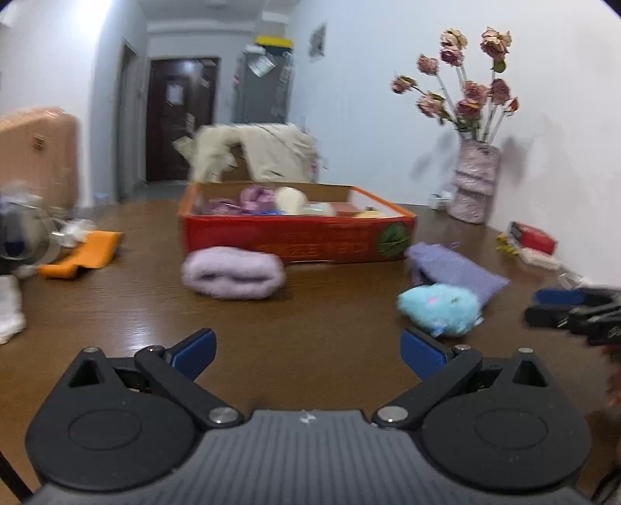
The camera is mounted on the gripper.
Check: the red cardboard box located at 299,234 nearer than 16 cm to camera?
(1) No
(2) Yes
(1) No

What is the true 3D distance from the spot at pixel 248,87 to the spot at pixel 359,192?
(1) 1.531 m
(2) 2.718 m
(2) 2.718 m

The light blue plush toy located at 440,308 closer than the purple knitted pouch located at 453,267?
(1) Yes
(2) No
(1) Yes

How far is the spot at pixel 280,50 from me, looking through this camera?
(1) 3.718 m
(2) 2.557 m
(2) 2.557 m

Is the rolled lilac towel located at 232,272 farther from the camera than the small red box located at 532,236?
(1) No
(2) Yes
(1) No

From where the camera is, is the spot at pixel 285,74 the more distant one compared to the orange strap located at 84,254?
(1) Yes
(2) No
(1) Yes

